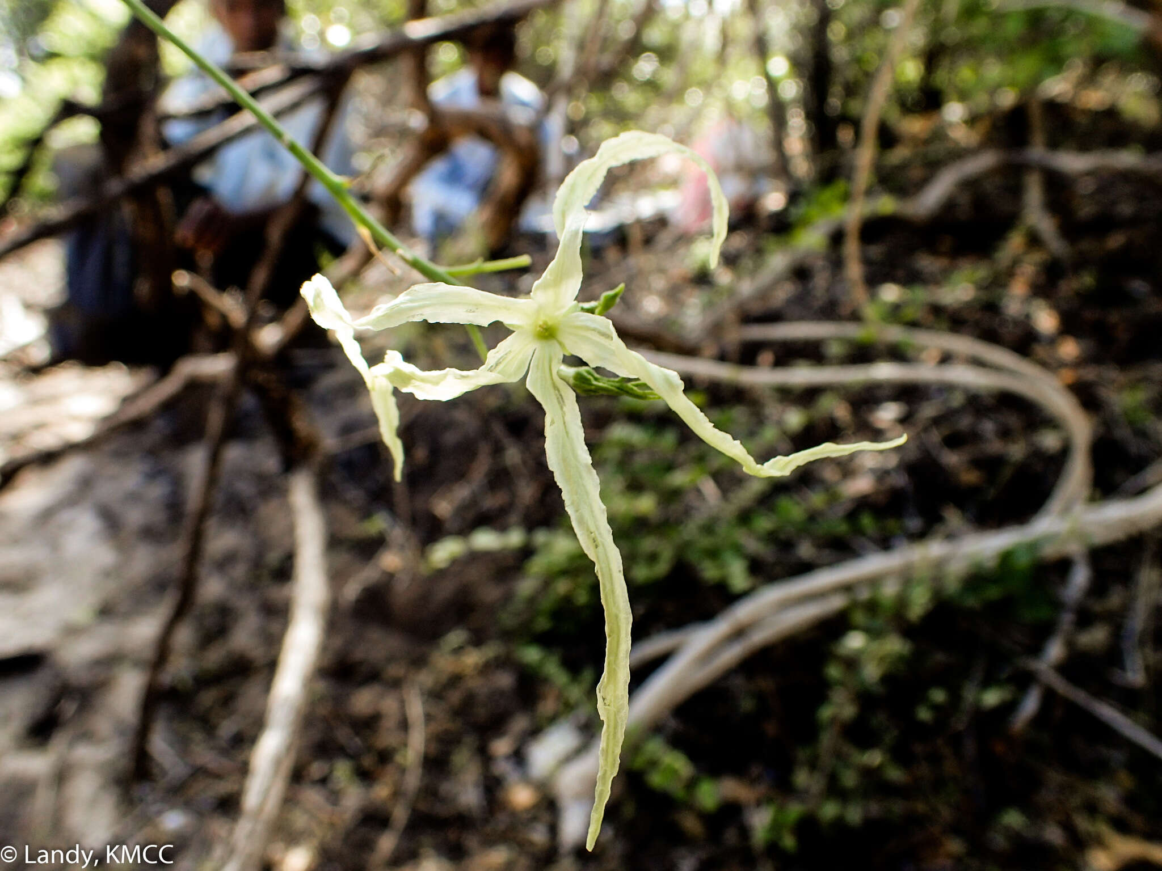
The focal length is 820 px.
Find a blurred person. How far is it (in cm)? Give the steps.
Pixel: (471, 152)
Endpoints: (429, 250), (513, 22)
Apparent size = √((513 - 429)² + (250 - 22)²) = 243 px
Physical size ≈ 68.3 cm
Depth = focal length · physical size / apparent size = 820 · 68.3 / 243 = 230.5 cm
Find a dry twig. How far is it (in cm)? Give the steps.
Pixel: (1057, 637)
Endpoints: (1021, 730), (1087, 553)
Apparent size = √((1087 - 1021)² + (730 - 553)²) = 189 px
Physical size ≈ 24.0 cm
Depth = focal length · physical size / apparent size = 820 · 24.0 / 189 = 104.1 cm
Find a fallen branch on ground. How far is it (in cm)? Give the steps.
Pixel: (922, 376)
Endpoints: (646, 355), (1089, 432)
Apparent size = √((1089 - 646)² + (432 - 355)²) = 450 px
Physical size ≈ 64.0 cm
Depth = focal length · physical size / apparent size = 820 · 64.0 / 450 = 116.6 cm
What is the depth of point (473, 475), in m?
1.423
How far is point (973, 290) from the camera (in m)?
1.709
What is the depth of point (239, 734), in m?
1.118
